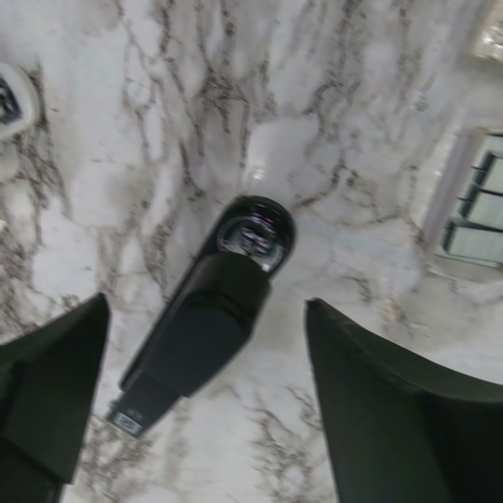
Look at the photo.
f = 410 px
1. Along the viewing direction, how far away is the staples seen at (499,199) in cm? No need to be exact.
Roughly 15 centimetres
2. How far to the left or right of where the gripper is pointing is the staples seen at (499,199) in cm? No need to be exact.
Right by 11 centimetres
